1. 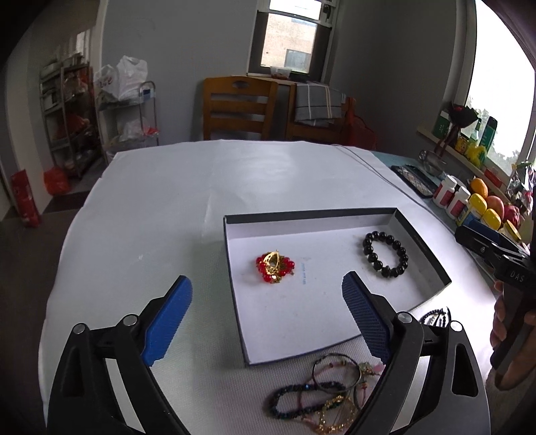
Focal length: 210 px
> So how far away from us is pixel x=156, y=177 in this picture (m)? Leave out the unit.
0.356
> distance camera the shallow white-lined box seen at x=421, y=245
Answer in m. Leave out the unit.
0.264
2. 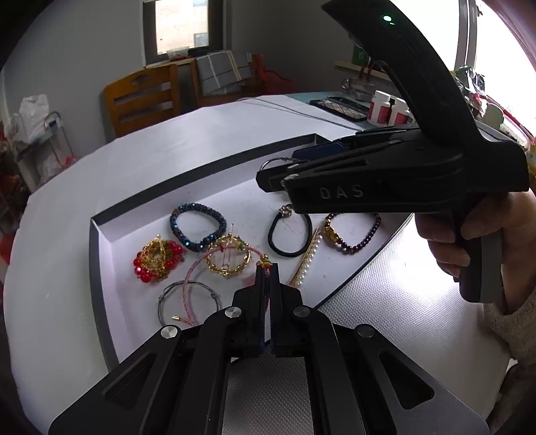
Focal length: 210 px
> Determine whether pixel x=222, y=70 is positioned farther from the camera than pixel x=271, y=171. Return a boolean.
true
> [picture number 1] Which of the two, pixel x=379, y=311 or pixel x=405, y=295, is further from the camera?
pixel x=405, y=295
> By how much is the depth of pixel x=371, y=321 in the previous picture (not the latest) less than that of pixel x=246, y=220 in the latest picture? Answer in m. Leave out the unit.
0.129
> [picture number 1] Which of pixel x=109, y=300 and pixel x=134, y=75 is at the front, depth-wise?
pixel x=109, y=300
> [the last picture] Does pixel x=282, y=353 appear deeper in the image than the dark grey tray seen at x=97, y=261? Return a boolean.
false
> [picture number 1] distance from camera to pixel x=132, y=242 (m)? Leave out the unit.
0.239
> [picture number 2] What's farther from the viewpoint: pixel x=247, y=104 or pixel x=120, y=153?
pixel x=247, y=104
